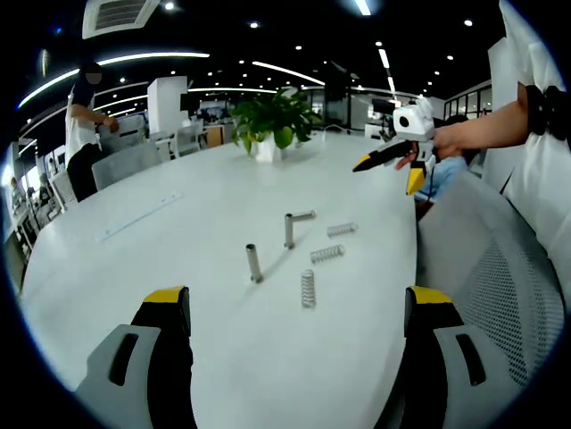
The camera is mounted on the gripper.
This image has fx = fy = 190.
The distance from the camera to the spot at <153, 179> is 63.6 cm.
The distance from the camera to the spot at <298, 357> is 14.4 cm.
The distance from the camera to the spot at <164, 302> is 7.0 cm.
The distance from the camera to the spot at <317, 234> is 32.7 cm.
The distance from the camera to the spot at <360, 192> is 49.1 cm.
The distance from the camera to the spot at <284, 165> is 70.6 cm.
